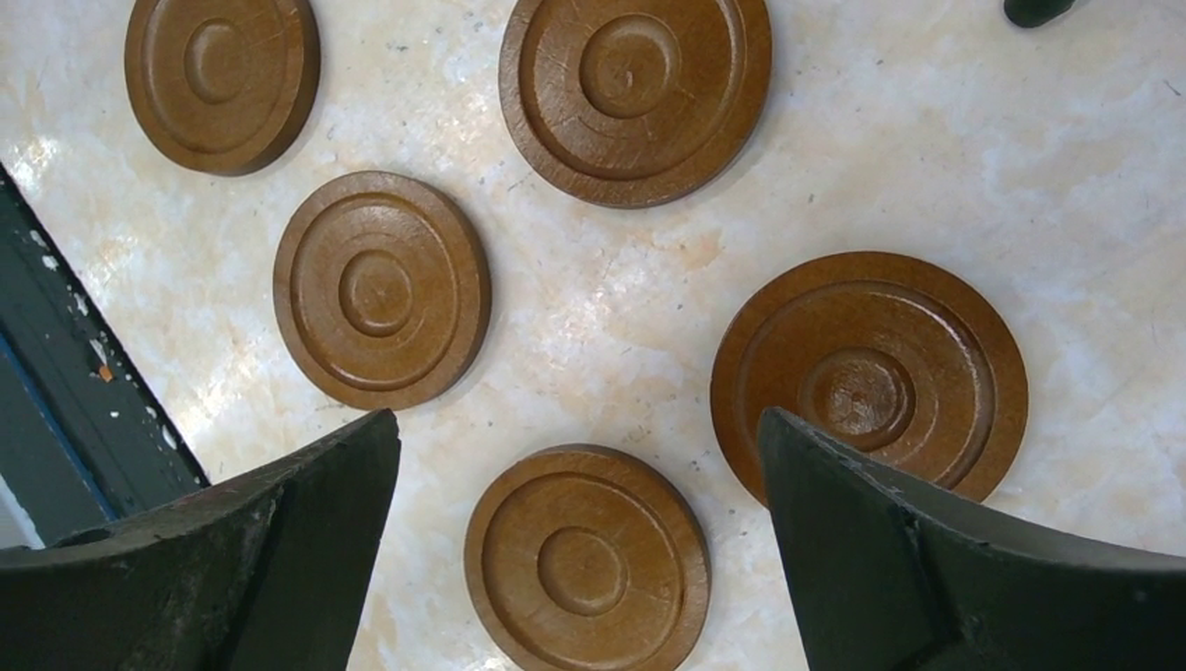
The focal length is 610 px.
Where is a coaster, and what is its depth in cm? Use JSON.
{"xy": [870, 345], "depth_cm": 22.3}
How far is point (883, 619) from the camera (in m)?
0.088
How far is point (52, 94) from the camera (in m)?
0.334
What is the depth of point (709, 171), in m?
0.232
